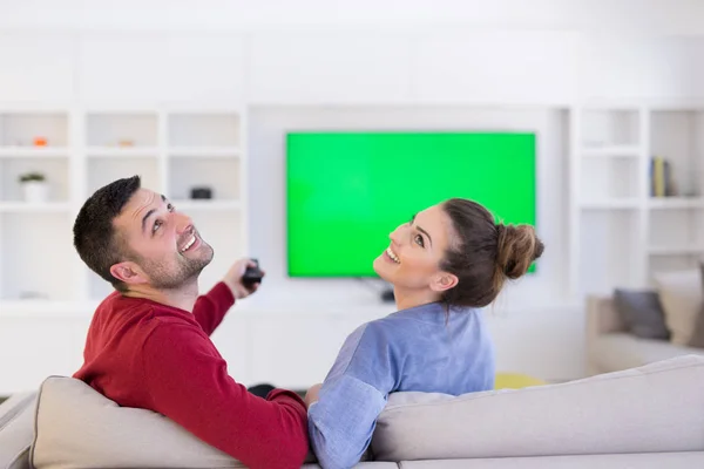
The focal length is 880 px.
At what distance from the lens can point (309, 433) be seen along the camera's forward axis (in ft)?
5.10

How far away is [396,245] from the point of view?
6.66ft

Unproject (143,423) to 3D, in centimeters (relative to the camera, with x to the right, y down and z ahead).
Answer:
(-35, 32, 147)

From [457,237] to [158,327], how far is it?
0.74 meters

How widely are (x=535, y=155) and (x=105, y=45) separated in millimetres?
2876

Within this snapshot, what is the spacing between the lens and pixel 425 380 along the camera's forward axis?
179cm

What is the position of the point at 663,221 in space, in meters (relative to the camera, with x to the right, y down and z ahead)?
(2.15, -0.09, 6.05)

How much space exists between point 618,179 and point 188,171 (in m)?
2.92

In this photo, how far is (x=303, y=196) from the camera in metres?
5.80

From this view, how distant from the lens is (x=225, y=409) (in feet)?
4.75

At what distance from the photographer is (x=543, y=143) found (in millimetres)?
5949

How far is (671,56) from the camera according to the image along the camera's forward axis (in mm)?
5863

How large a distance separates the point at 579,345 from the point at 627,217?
3.33ft

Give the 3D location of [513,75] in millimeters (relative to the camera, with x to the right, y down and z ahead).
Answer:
(1039, -1024, 5648)

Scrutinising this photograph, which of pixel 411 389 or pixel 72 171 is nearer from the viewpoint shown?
pixel 411 389

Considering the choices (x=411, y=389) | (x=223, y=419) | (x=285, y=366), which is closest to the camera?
(x=223, y=419)

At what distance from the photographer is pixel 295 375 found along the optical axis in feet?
17.9

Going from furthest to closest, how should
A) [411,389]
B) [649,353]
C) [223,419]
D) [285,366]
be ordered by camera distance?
[285,366]
[649,353]
[411,389]
[223,419]

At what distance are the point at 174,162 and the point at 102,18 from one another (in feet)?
3.33

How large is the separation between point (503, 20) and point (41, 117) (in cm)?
310

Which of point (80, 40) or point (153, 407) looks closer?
point (153, 407)

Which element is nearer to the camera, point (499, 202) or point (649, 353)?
point (649, 353)

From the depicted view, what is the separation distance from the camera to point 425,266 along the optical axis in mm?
1964
